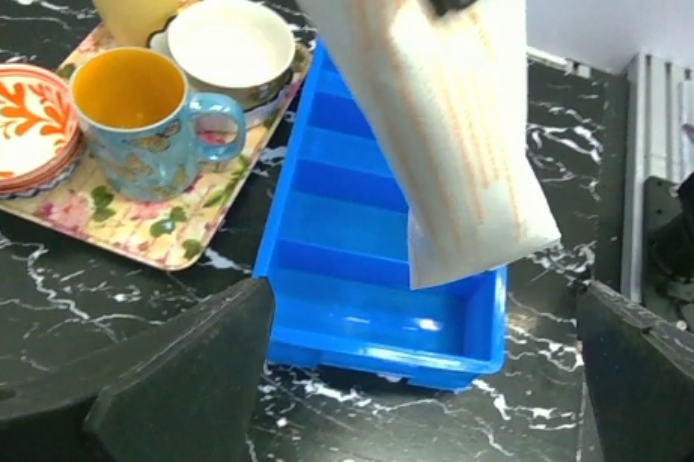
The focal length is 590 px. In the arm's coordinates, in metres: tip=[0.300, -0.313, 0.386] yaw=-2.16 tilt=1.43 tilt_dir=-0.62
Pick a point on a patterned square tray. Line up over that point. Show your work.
Patterned square tray: at (166, 235)
Spot straight below the gripper: (420, 295)
Error right in the picture ~ -0.162 m
Error up in the picture ~ 0.202 m
Picture right, in the arm's axes = (cos(yaw), sin(yaw)) = (cos(-2.16), sin(-2.16)) = (-0.556, -0.831)
Picture up, in the arm's axes = (-sin(yaw), cos(yaw)) = (0.831, -0.556)
Move = error right * picture right + error up * picture up = -0.162 * (-0.556, -0.831) + 0.202 * (0.831, -0.556) = (0.258, 0.022) m
Goal = tip + move = (0.300, -0.313) + (0.258, 0.022) = (0.558, -0.291) m
Length of the move = sqrt(0.258**2 + 0.022**2) = 0.259 m
Lined up already (within 0.02 m)? 0.259 >= 0.02, so no
